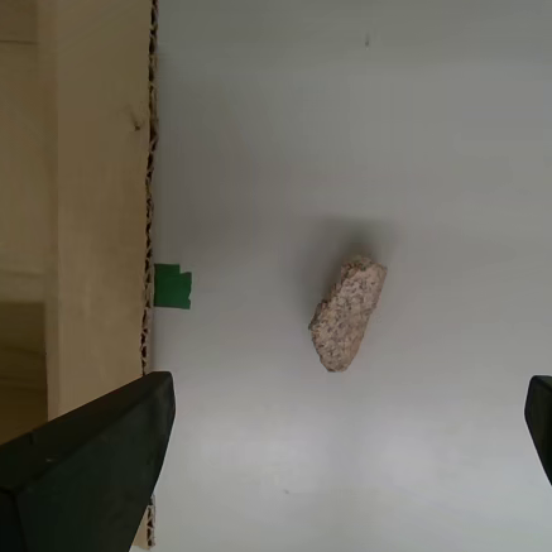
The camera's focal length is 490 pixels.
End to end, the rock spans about 6.3 centimeters.
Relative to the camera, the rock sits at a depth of 25.7 centimeters.
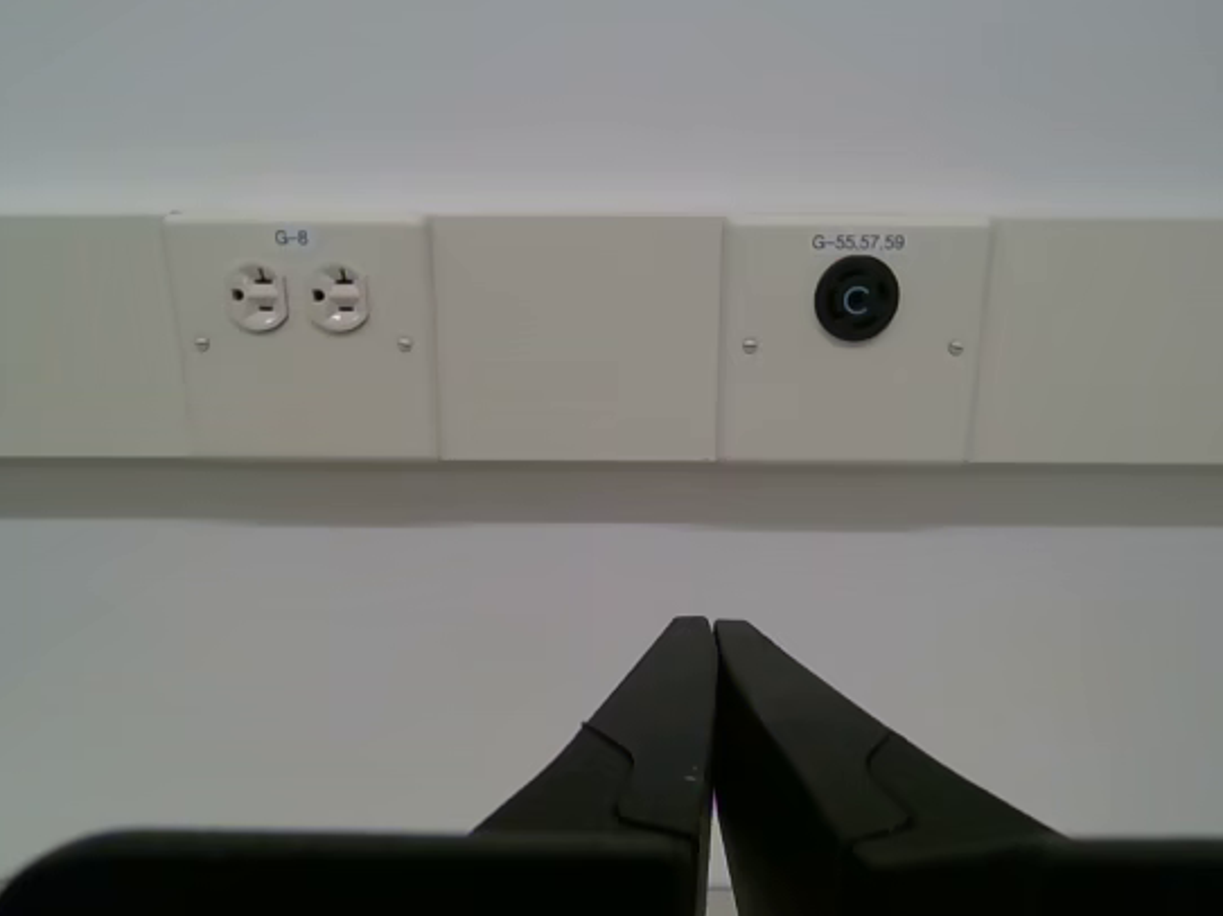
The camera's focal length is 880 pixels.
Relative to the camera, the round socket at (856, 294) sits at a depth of 42.9 centimeters.
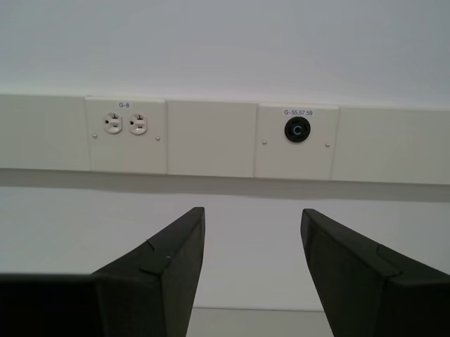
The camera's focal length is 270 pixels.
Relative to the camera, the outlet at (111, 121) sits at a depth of 43.0 centimeters.
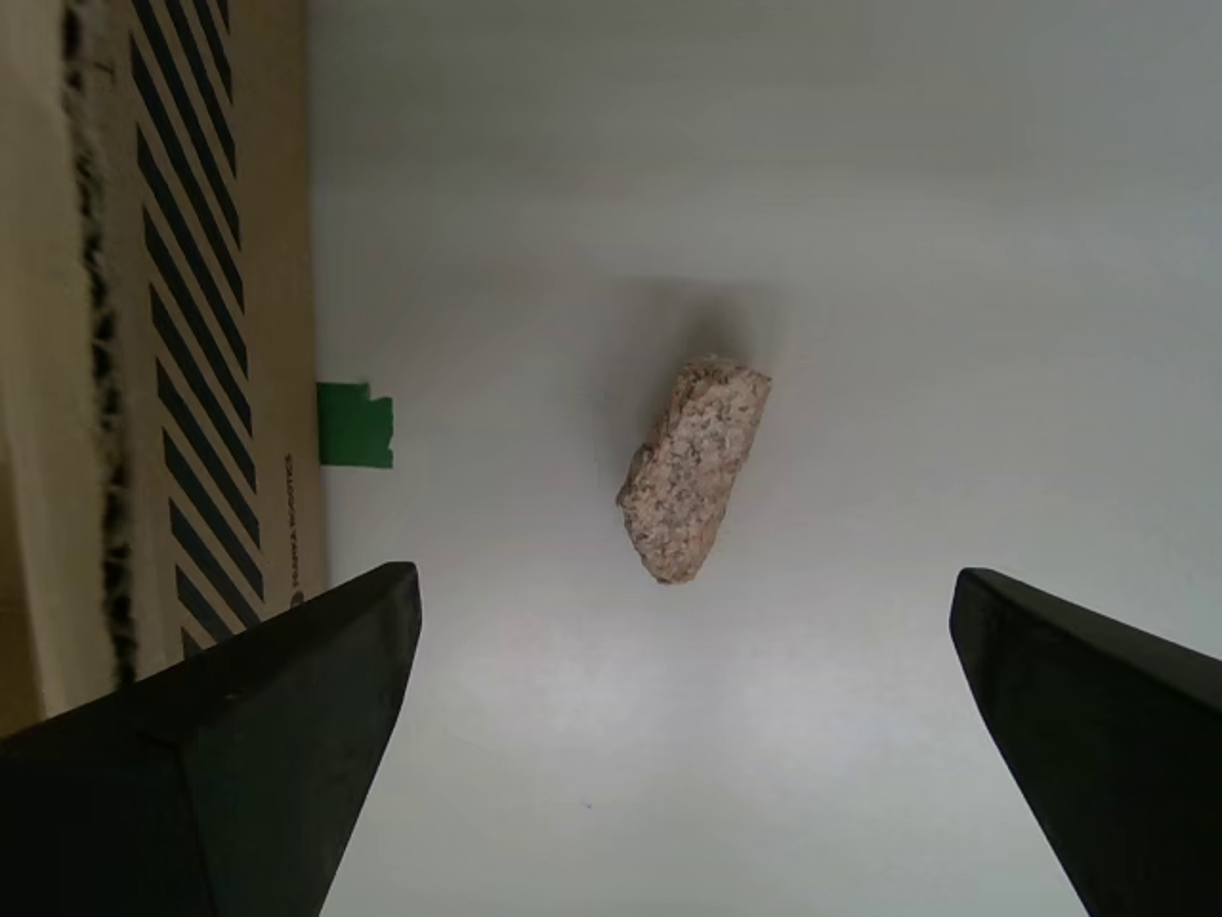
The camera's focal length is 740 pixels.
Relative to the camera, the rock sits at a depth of 19.5 centimeters.
